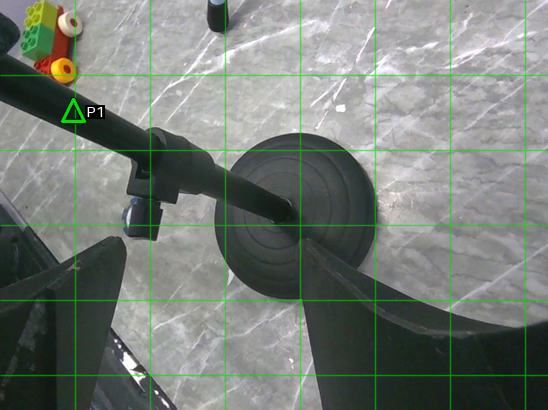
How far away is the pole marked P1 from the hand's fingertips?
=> 7.0 centimeters
